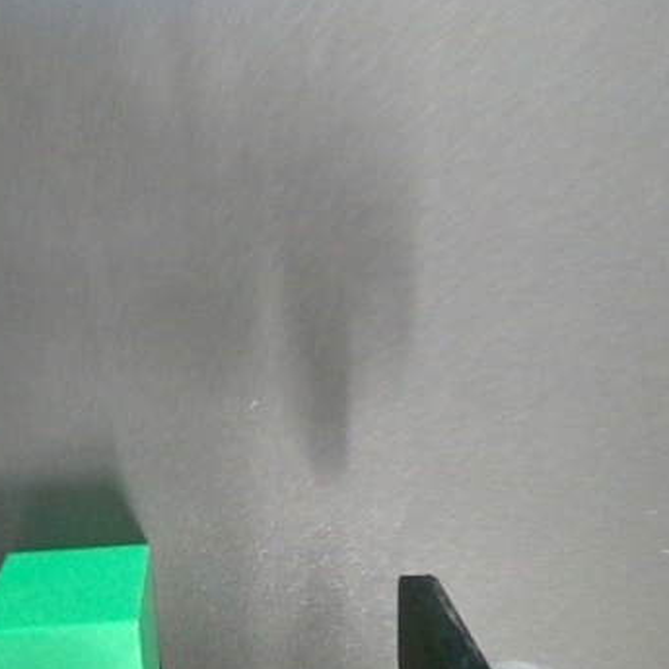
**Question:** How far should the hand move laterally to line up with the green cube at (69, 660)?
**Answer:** 0.020m left

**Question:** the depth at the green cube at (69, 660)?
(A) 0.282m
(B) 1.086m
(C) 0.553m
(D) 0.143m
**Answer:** (D)

